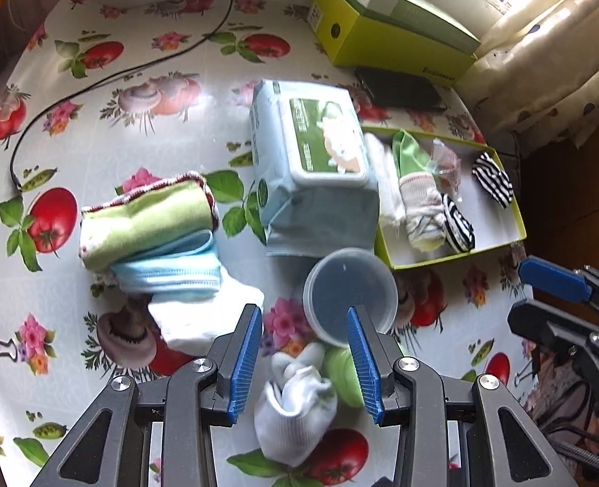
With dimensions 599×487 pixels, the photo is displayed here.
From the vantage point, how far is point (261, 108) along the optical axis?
0.738ft

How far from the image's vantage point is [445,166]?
29.1 cm

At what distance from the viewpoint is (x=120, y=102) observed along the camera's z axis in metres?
0.238

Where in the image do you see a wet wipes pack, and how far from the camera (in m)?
(312, 165), 0.198 m

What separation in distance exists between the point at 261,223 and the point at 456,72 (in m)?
0.464

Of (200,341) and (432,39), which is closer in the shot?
(200,341)

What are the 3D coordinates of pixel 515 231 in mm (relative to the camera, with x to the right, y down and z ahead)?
(333, -18, 331)

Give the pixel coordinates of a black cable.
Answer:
[124, 71]

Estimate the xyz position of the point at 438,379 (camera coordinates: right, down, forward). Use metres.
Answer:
(0.042, 0.041, 0.069)

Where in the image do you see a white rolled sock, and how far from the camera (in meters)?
(293, 408), 0.160 meters

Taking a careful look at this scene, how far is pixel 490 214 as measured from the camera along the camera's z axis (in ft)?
1.120

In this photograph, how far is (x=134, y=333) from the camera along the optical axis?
0.623 feet

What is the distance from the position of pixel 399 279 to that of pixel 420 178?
0.106 meters

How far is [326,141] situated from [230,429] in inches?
9.81

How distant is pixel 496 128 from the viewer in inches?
18.10

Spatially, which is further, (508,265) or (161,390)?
(508,265)

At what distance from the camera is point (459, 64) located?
360 millimetres

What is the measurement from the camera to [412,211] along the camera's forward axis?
10.13 inches

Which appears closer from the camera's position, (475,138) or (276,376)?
(276,376)

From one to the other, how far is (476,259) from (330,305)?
0.821ft
